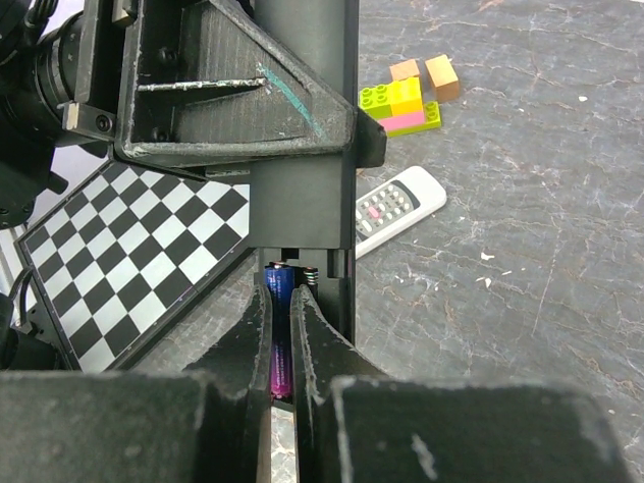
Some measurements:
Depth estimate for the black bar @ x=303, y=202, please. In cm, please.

13.9 cm.

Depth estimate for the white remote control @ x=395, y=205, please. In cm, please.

43.3 cm.

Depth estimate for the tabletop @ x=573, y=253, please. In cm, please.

37.7 cm.

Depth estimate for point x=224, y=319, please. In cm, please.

44.1 cm.

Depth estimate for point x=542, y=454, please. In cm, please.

3.2 cm.

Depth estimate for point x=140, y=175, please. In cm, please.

57.6 cm.

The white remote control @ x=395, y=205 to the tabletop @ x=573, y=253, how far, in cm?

15.3 cm.

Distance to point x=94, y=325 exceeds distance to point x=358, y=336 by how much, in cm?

7.0 cm.

